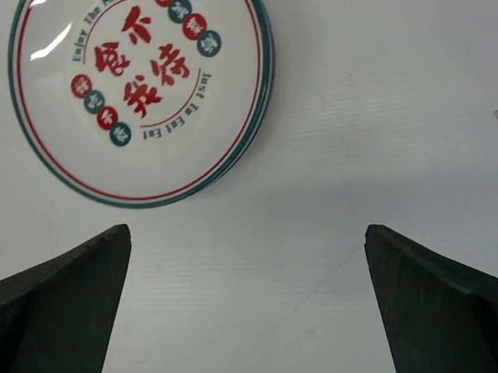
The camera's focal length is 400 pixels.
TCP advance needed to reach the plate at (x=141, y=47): 7 inches
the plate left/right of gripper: left
